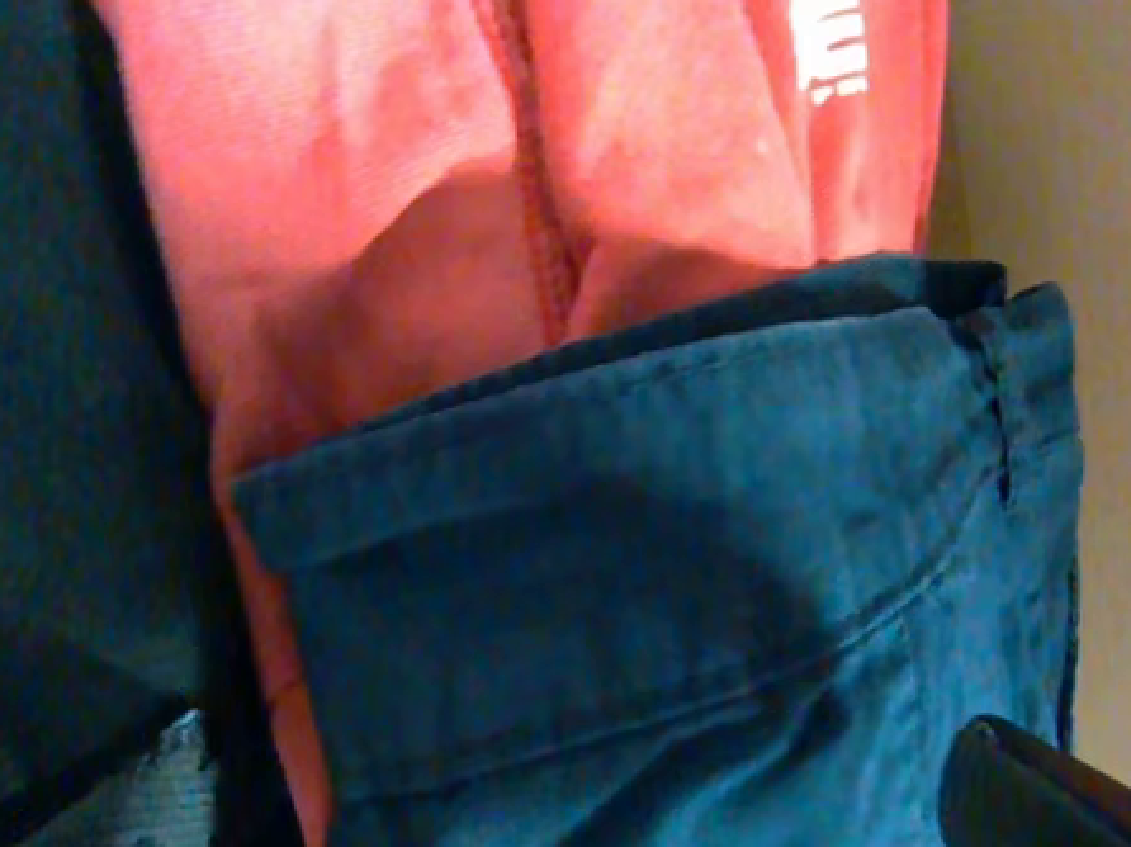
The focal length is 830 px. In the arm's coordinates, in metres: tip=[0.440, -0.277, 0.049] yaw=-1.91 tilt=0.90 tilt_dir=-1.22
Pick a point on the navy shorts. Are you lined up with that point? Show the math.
Navy shorts: at (713, 584)
Spot straight below the gripper: (576, 756)
Offset right in the image ≈ 0.011 m
Offset up in the image ≈ 0.020 m
Image right, in the arm's axes = (cos(yaw), sin(yaw)) = (cos(-1.91), sin(-1.91)) = (-0.333, -0.943)
Image up, in the arm's axes = (-sin(yaw), cos(yaw)) = (0.943, -0.333)
Move = offset right × image right + offset up × image up = 0.011 × (-0.333, -0.943) + 0.020 × (0.943, -0.333) = (0.015, -0.017) m
Target = tip + move = (0.440, -0.277) + (0.015, -0.017) = (0.455, -0.294) m
Length of the move = √(0.015² + (-0.017)²) = 0.023 m
Lined up (within 0.02 m)? 0.023 ≥ 0.02, so no
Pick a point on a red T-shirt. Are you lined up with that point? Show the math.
Red T-shirt: at (538, 232)
Spot straight below the gripper: (576, 756)
Offset right in the image ≈ 0.001 m
Offset up in the image ≈ 0.065 m
Image right, in the arm's axes = (cos(yaw), sin(yaw)) = (cos(-1.91), sin(-1.91)) = (-0.333, -0.943)
Image up, in the arm's axes = (-sin(yaw), cos(yaw)) = (0.943, -0.333)
Move = offset right × image right + offset up × image up = 0.001 × (-0.333, -0.943) + 0.065 × (0.943, -0.333) = (0.061, -0.023) m
Target = tip + move = (0.440, -0.277) + (0.061, -0.023) = (0.501, -0.300) m
Length of the move = √(0.061² + (-0.023)²) = 0.065 m
Lined up (within 0.02 m)? 0.065 ≥ 0.02, so no
